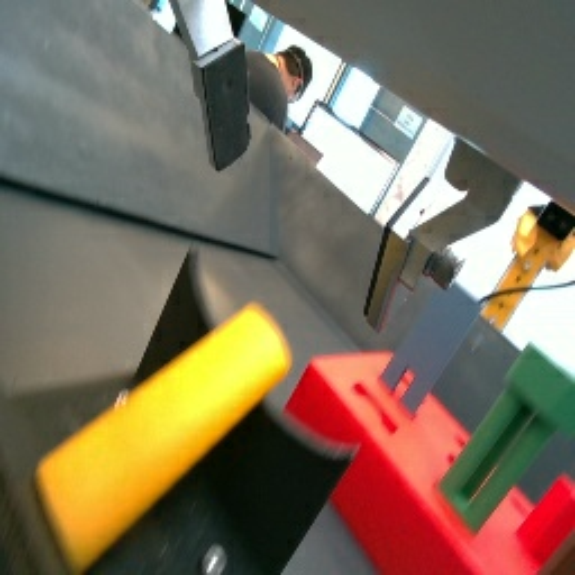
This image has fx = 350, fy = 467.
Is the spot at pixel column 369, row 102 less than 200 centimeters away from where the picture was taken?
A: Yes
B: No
B
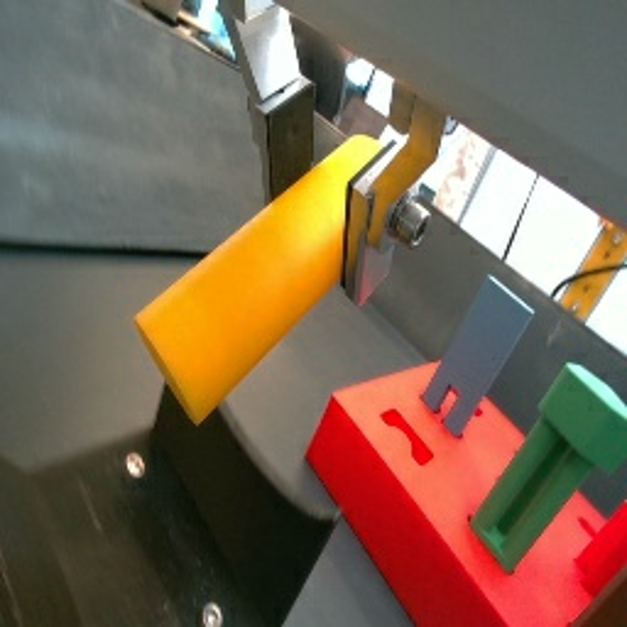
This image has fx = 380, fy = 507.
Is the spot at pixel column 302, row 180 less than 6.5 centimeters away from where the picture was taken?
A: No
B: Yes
A
